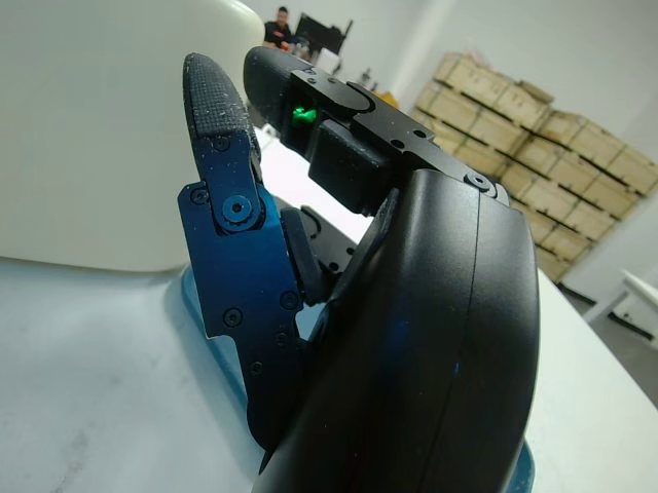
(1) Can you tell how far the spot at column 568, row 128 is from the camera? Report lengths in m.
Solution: 2.836 metres.
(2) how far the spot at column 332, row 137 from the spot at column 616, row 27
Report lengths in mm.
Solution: 4101 millimetres.
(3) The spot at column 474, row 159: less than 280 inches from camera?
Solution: Yes.
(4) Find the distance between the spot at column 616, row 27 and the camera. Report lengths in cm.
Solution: 259.9 centimetres.
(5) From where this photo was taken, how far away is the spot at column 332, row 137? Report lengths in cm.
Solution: 8.8 centimetres.
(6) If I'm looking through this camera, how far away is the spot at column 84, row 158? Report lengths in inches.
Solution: 5.9 inches.
